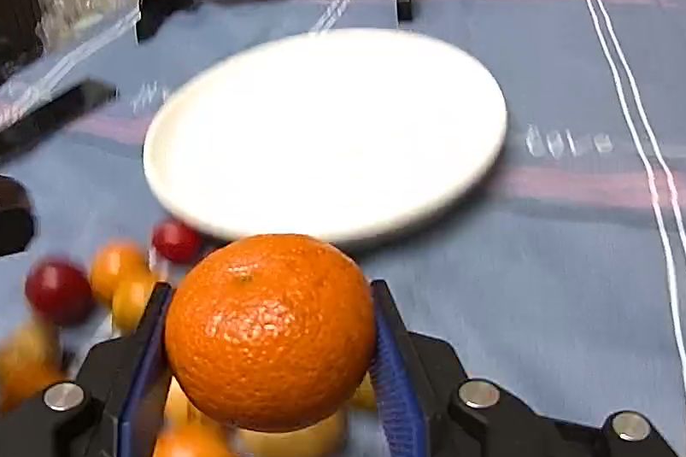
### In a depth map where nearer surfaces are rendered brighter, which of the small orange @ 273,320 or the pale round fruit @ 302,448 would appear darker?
the pale round fruit

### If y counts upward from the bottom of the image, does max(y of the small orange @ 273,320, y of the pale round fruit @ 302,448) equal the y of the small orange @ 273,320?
yes

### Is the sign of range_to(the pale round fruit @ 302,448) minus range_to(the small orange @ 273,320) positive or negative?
positive

